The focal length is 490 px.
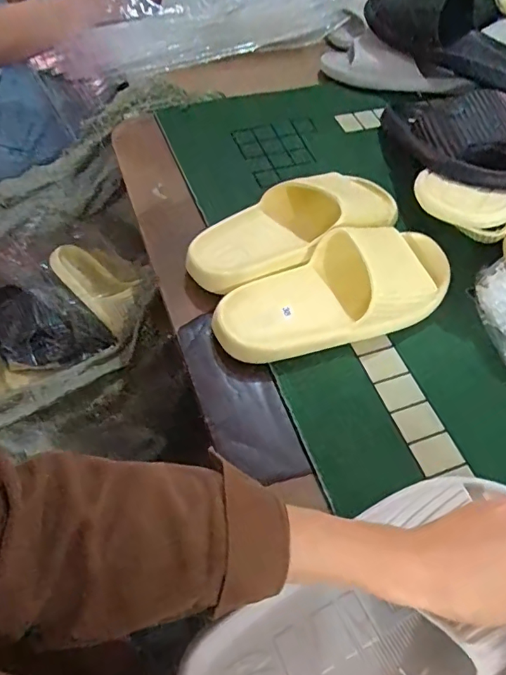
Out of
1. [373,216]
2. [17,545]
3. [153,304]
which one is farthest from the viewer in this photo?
[153,304]

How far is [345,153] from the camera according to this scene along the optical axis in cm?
71.0

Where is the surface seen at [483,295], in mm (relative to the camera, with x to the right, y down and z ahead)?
(222, -40, 470)

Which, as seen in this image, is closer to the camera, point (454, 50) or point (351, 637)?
point (351, 637)

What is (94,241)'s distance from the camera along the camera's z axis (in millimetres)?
928

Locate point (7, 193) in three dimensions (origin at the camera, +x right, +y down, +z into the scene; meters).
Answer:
(-0.413, -0.243, 0.822)

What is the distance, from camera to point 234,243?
49.0 centimetres

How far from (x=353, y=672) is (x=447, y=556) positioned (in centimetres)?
10.2

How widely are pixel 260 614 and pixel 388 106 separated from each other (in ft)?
2.08

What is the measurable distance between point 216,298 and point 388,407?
0.628 feet

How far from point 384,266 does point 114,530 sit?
32.4cm

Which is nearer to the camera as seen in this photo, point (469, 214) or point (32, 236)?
point (469, 214)

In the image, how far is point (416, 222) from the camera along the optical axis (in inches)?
21.19

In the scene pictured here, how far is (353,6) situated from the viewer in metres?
0.85

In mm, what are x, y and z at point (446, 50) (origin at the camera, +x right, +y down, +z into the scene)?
(283, -419, 713)

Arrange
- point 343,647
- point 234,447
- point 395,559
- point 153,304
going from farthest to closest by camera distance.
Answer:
1. point 153,304
2. point 234,447
3. point 343,647
4. point 395,559

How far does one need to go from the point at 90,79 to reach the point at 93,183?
0.535 feet

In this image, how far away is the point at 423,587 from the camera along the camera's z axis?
27.7 centimetres

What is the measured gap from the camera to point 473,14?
70.5cm

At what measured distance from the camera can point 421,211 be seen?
524mm

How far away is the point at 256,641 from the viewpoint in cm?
31.8

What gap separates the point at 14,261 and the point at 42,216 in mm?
99

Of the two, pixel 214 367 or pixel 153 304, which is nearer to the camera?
pixel 214 367
